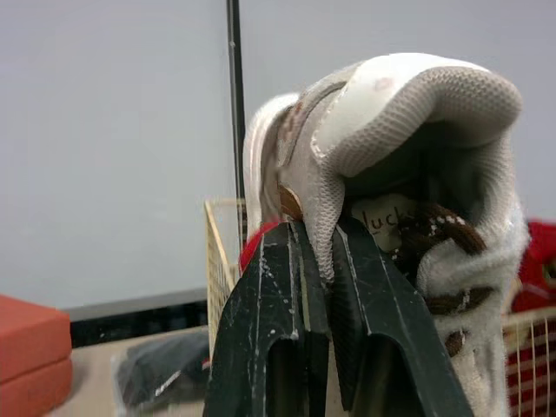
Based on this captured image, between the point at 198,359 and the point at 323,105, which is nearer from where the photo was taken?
the point at 323,105

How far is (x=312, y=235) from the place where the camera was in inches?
3.07

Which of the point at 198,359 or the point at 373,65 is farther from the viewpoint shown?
the point at 198,359

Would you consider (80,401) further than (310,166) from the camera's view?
Yes

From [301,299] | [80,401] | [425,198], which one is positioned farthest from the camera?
[80,401]

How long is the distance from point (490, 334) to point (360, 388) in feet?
0.136

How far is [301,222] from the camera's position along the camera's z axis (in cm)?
8.5

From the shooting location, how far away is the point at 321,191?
3.01 inches

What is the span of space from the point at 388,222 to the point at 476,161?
2.7 centimetres

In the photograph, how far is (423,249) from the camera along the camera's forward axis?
8.1 centimetres

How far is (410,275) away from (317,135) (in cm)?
4.3

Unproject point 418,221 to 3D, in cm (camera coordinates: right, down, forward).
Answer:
(3.5, 0.4, 8.6)

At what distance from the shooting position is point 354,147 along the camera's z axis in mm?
68

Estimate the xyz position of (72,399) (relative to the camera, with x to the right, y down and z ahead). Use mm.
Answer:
(-224, 209, 360)

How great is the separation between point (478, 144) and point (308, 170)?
0.038 meters

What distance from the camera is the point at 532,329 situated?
222 millimetres

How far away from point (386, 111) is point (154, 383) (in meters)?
0.412

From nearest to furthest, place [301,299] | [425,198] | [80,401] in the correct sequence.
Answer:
[301,299] < [425,198] < [80,401]

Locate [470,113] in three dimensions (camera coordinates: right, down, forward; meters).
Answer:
(0.038, -0.018, 0.067)

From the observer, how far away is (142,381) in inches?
15.20

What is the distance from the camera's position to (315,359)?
2.37 inches

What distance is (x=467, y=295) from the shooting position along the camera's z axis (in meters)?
0.075

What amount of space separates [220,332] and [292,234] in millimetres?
28
